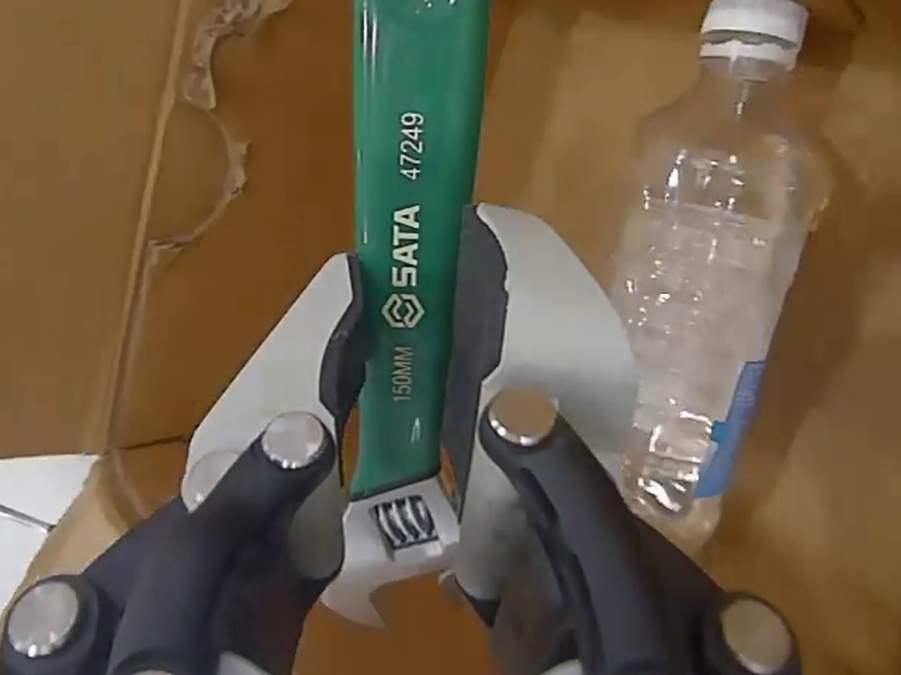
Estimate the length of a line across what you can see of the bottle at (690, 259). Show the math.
True size ≈ 5.5 cm
Endpoints: (623, 237), (786, 291)
Size in the image = √((786 − 623)² + (291 − 237)²) = 172 px
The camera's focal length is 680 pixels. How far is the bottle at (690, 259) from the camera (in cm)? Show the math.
Distance from the camera = focal length × true size ÷ size in the image = 680 × 5.5 ÷ 172 = 21.7 cm
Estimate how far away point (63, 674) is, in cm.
6.5
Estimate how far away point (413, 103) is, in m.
0.11
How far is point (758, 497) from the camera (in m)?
0.24
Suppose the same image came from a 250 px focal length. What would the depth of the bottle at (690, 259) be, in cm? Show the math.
Distance from the camera = focal length × true size ÷ size in the image = 250 × 5.5 ÷ 172 = 8.0 cm
